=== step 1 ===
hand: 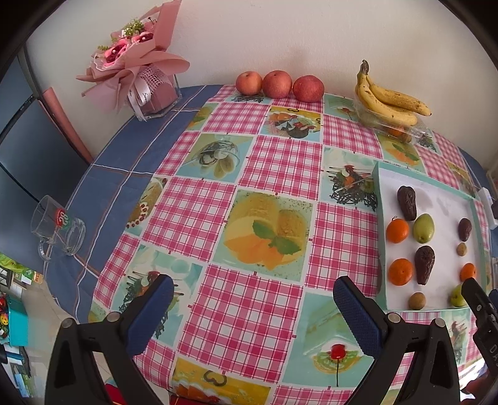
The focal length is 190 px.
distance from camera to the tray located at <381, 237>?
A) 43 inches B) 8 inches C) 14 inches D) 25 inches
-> B)
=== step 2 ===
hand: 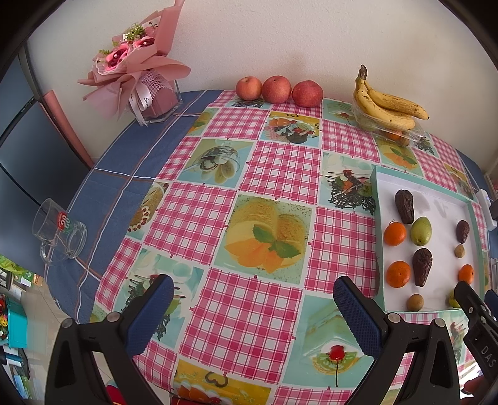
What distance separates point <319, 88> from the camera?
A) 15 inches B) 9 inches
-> A)
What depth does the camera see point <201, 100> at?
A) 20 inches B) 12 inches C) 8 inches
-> A)
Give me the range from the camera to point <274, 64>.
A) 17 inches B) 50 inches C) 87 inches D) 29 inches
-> A)
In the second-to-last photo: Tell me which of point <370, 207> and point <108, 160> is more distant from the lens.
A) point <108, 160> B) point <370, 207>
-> A)
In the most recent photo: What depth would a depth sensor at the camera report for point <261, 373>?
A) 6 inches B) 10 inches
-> A)
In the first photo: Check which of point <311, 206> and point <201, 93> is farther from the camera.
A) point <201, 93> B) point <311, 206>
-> A)
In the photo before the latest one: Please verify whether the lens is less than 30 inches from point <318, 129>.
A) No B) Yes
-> B)
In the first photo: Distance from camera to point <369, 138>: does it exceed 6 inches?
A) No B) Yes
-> B)
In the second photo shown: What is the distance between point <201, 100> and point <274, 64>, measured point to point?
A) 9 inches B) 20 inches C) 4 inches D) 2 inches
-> A)
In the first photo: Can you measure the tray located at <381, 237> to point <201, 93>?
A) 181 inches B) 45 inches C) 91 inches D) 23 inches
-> D)
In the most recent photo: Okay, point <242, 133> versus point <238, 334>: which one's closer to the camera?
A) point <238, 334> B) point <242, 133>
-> A)
